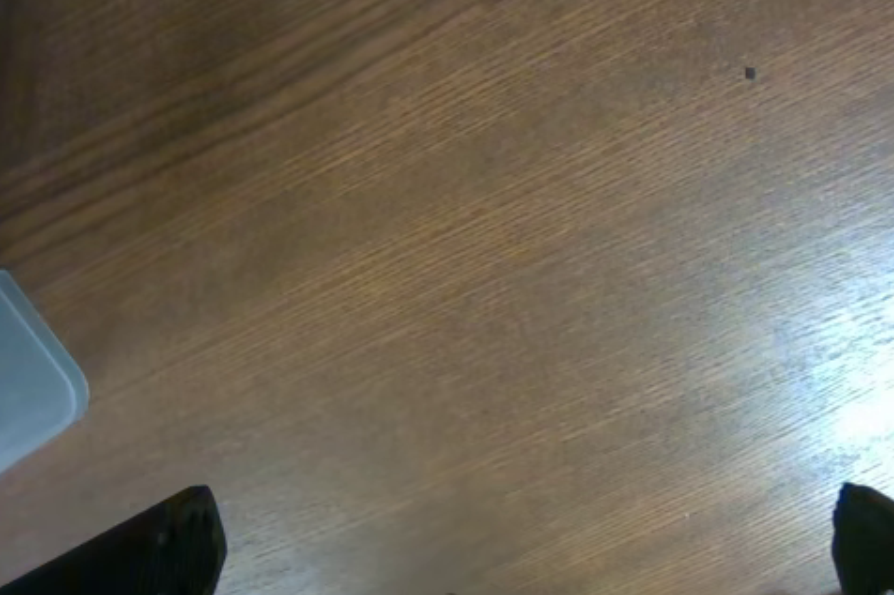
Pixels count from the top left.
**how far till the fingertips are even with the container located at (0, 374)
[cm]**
~16.5 cm.

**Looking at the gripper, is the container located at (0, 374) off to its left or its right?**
Left.

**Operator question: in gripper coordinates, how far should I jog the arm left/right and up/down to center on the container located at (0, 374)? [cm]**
Left by 23.8 cm; down by 7.6 cm.

